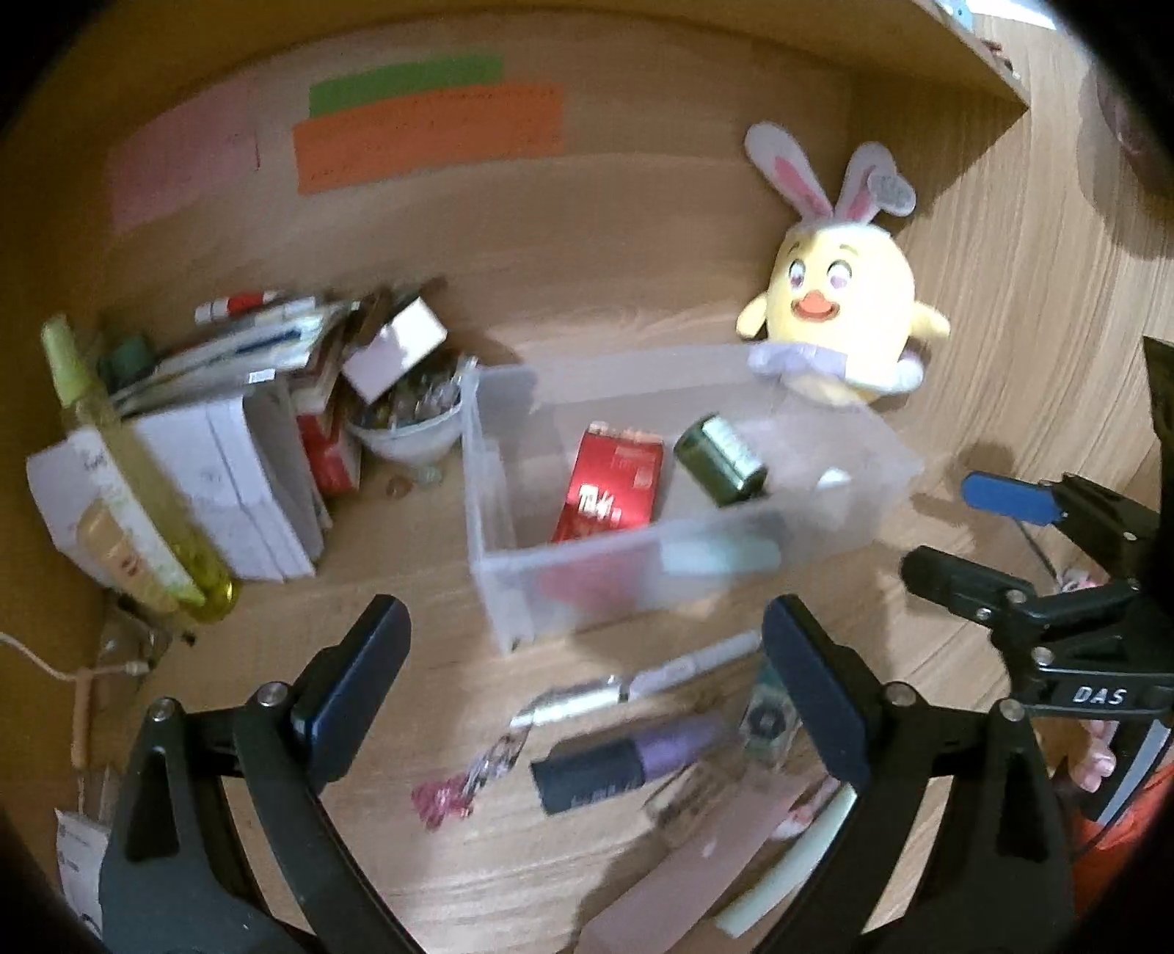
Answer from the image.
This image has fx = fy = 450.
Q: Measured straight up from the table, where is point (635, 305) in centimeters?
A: About 6.7 cm
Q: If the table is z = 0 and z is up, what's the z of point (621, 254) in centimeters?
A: About 11.7 cm
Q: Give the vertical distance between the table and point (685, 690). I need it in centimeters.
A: About 0.0 cm
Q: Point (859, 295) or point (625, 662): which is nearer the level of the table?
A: Point (625, 662)
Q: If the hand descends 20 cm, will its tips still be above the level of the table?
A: No
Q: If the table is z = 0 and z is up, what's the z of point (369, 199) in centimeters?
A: About 19.5 cm
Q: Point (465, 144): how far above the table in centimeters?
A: About 22.5 cm
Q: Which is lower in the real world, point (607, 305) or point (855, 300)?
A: Point (607, 305)
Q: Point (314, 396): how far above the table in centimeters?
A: About 9.3 cm
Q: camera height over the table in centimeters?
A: About 21.4 cm
